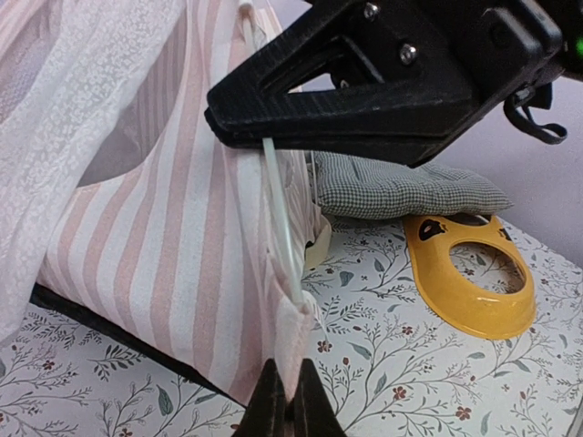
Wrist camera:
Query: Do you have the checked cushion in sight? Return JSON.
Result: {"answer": true}
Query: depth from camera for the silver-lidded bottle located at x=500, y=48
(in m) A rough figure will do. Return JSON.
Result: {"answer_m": null}
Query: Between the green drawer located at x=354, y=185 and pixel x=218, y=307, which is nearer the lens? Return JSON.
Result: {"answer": null}
